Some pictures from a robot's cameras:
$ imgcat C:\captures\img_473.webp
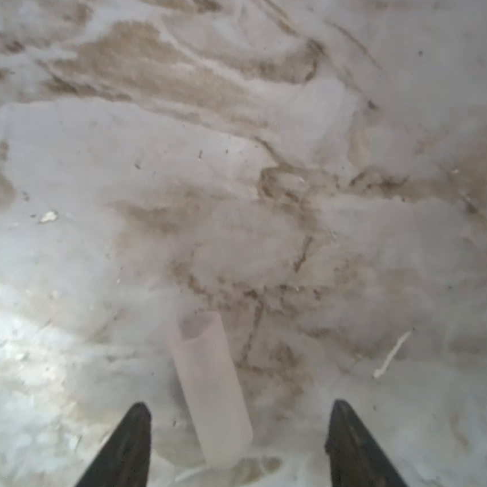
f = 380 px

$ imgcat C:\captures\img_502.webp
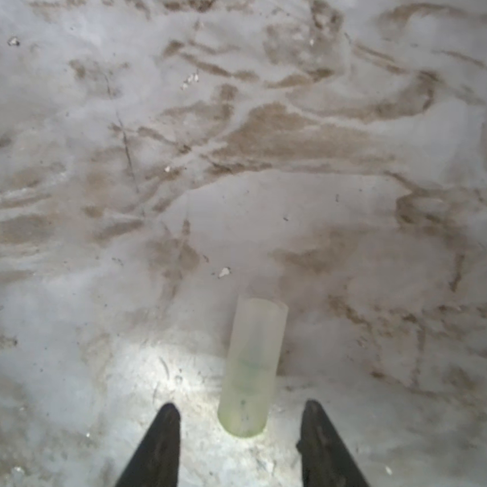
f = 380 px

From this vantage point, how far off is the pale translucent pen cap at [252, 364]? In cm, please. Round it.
12 centimeters
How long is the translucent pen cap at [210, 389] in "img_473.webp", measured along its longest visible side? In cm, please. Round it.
5 centimeters
